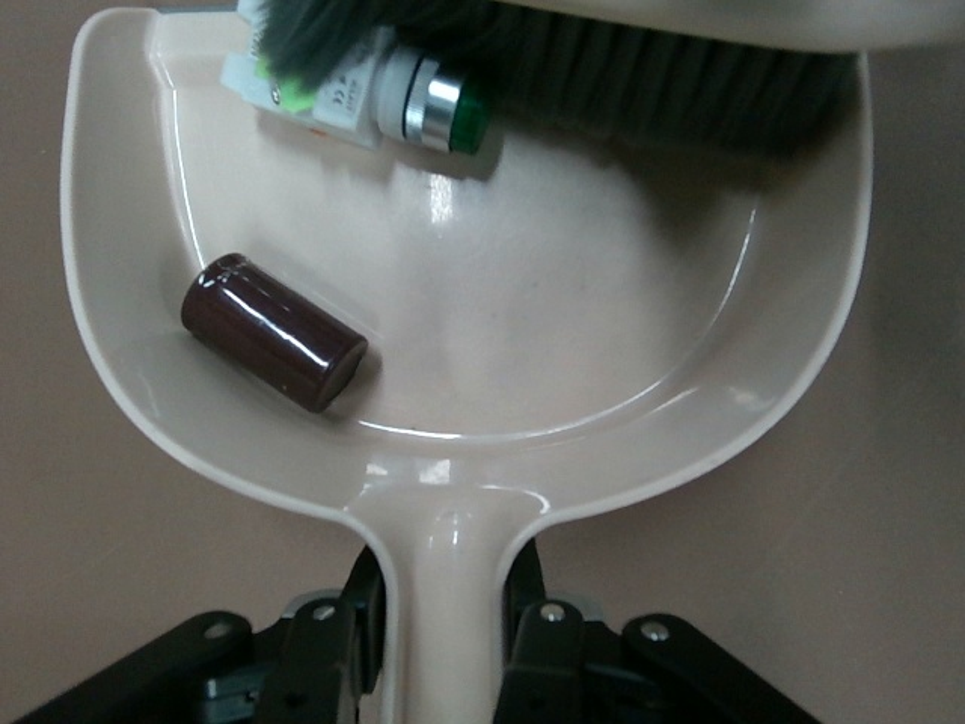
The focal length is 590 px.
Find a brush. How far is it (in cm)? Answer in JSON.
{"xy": [638, 86], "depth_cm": 17.4}
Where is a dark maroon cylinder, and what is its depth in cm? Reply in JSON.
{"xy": [238, 309], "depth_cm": 18.4}
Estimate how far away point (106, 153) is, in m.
0.18
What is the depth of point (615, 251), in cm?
19.7
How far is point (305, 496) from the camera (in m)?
0.15
